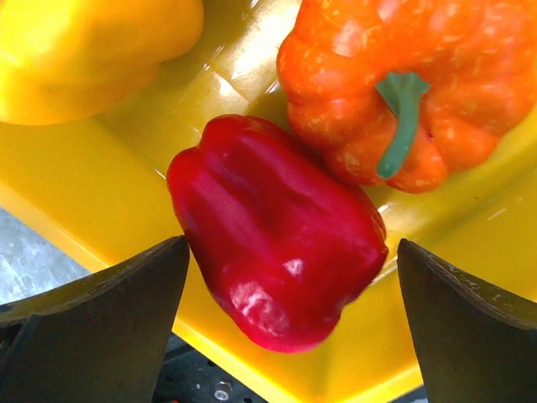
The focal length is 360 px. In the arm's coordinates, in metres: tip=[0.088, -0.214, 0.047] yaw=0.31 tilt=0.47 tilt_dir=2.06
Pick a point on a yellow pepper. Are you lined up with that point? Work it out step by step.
Yellow pepper: pixel (52, 60)
Where the gripper would land: (292, 246)
Error right in the picture ≈ -0.052 m
Error up in the picture ≈ 0.073 m
Picture right, in the arm's axes = (cos(yaw), sin(yaw)) = (cos(0.31), sin(0.31)) = (0.952, 0.305)
Picture up, in the arm's axes = (-sin(yaw), cos(yaw)) = (-0.305, 0.952)
Move = error right × picture right + error up × picture up = -0.052 × (0.952, 0.305) + 0.073 × (-0.305, 0.952) = (-0.072, 0.054) m
New position = tip + move = (0.088, -0.214) + (-0.072, 0.054) = (0.016, -0.160) m
Length of the move = √((-0.072)² + 0.054²) = 0.090 m
Lined up (within 0.02 m)? 0.090 ≥ 0.02, so no
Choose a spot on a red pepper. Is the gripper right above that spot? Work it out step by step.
Red pepper: pixel (284, 227)
Where the gripper would land: (292, 246)
Error right in the picture ≈ 0.002 m
Error up in the picture ≈ 0.022 m
Picture right, in the arm's axes = (cos(yaw), sin(yaw)) = (cos(0.31), sin(0.31)) = (0.952, 0.305)
Picture up, in the arm's axes = (-sin(yaw), cos(yaw)) = (-0.305, 0.952)
Move = error right × picture right + error up × picture up = 0.002 × (0.952, 0.305) + 0.022 × (-0.305, 0.952) = (-0.005, 0.022) m
New position = tip + move = (0.088, -0.214) + (-0.005, 0.022) = (0.083, -0.192) m
Length of the move = √((-0.005)² + 0.022²) = 0.023 m
Lined up (within 0.02 m)? 0.023 ≥ 0.02, so no
